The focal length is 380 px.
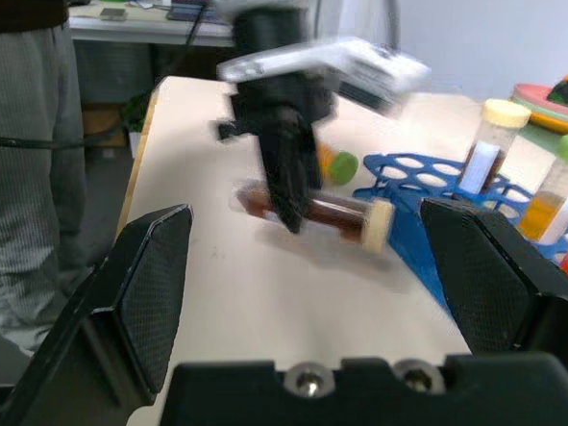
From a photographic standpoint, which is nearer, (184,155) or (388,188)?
(388,188)

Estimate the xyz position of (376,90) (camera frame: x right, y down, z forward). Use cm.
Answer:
(4.5, -5.9, 18.5)

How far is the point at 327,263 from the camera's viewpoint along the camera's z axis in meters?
0.289

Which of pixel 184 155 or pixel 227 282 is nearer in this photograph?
pixel 227 282

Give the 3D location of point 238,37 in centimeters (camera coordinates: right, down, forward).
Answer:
(-2.7, -10.4, 22.4)

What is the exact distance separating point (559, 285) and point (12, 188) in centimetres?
77.7

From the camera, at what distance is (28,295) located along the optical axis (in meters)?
0.790

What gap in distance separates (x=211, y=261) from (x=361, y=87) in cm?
15.8

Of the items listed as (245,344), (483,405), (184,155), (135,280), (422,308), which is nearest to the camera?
(483,405)

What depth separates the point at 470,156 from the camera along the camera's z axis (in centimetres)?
30.7

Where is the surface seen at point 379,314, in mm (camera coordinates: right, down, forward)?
(63, 67, 254)

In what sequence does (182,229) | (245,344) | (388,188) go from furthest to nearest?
1. (388,188)
2. (245,344)
3. (182,229)

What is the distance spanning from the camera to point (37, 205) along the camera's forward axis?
0.698 m

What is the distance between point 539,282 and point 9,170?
75.5cm

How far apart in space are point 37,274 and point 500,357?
0.901 metres

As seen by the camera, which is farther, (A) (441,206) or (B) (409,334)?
(B) (409,334)

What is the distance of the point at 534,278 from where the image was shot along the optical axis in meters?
0.064

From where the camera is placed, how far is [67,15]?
62.8 cm

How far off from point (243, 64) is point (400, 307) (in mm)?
185

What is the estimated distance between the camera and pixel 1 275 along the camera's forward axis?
73.6 centimetres

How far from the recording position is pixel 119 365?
6.5 centimetres

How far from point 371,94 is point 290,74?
4.6 cm

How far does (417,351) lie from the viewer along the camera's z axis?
0.767ft
